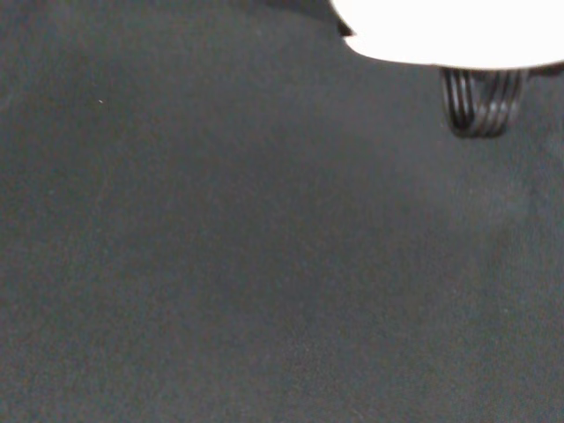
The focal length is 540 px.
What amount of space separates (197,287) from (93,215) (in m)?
0.053

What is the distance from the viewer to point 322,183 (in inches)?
9.24

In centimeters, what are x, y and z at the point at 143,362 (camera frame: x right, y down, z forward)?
(-5.6, 6.0, 21.5)

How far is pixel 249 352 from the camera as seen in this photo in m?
0.219

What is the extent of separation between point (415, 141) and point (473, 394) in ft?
0.359

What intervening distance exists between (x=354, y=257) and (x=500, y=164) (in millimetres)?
79

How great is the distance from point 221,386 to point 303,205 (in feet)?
0.267

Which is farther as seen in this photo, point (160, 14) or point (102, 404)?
point (160, 14)

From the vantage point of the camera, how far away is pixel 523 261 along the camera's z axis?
23.4 centimetres

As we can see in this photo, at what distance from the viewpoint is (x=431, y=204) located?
9.29 inches

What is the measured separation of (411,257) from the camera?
0.758 feet

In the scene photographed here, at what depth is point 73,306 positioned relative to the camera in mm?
218

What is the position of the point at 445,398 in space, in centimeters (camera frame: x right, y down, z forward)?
(6.5, 7.6, 22.1)

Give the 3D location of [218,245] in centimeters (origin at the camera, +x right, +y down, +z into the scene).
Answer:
(-2.8, 1.4, 22.6)

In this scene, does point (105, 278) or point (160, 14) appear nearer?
point (105, 278)

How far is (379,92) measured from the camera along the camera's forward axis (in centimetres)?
24.4

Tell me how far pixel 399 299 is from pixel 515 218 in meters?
0.063

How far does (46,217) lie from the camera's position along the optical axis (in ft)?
0.734

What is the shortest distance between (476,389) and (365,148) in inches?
4.37

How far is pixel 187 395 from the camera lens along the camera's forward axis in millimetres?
214
